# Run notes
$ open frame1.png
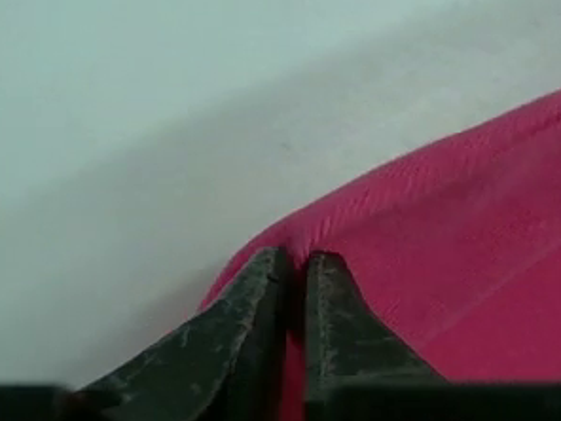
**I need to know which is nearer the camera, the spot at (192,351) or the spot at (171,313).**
The spot at (192,351) sits closer.

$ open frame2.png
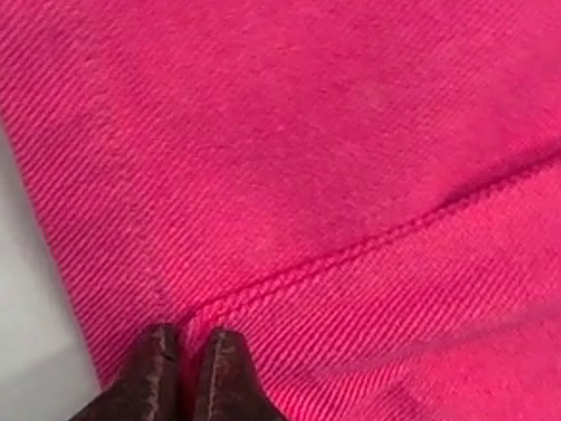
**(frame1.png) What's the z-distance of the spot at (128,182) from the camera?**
25.7 cm from the camera.

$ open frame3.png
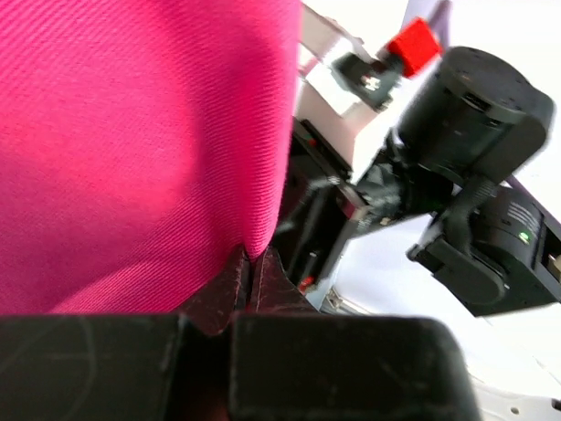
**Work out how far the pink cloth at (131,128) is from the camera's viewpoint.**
Around 11.9 cm.

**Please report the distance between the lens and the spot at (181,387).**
4.1 cm from the camera.

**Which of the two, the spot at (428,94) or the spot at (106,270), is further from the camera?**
Farther: the spot at (428,94)

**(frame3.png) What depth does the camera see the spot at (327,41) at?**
Around 15.0 cm.

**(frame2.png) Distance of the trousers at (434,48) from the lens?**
I'd say 15.0 cm.

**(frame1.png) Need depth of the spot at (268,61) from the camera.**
Roughly 26.0 cm.

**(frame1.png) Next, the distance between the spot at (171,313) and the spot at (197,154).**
Straight line: 5.5 cm.

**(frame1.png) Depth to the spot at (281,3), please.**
Looks like 26.1 cm.

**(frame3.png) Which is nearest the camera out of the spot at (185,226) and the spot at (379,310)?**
Going with the spot at (185,226).

